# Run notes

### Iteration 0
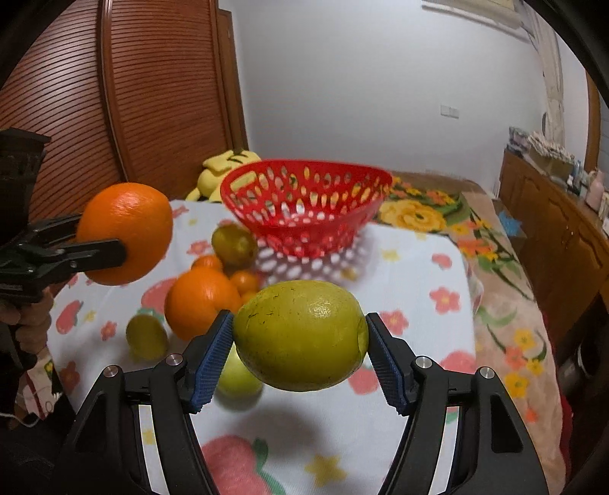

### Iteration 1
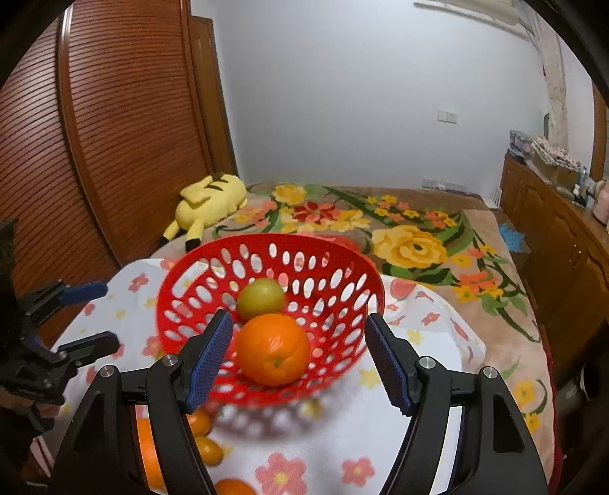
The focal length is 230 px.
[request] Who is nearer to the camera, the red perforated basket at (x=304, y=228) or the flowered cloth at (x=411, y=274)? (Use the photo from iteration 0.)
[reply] the red perforated basket
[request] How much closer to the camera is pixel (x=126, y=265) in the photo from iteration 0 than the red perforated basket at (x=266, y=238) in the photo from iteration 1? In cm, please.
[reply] 20.2 cm
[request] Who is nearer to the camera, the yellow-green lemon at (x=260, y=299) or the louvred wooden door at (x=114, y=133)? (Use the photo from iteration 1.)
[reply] the yellow-green lemon
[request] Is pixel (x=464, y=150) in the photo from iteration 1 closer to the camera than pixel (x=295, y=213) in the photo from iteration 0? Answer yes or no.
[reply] no
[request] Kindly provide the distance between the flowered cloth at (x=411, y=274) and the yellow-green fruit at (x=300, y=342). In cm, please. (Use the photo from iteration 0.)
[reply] 25.8 cm
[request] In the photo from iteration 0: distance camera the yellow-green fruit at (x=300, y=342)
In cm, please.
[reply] 8.6 cm
